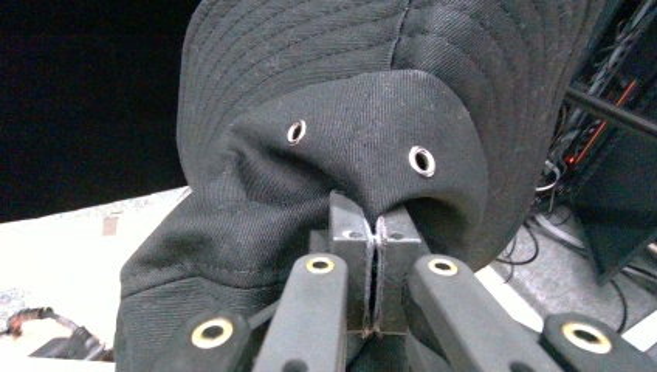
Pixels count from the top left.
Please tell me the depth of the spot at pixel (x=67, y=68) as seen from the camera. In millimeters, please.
around 886 millimeters

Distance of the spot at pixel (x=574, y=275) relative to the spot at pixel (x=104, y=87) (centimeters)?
around 201.8 centimeters

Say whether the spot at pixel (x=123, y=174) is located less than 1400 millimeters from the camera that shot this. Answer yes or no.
yes

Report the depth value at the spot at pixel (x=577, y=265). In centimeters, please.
around 161.3 centimeters

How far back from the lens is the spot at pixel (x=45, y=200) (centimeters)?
around 106.6 centimeters

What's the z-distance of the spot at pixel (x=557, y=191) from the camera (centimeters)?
around 182.5 centimeters

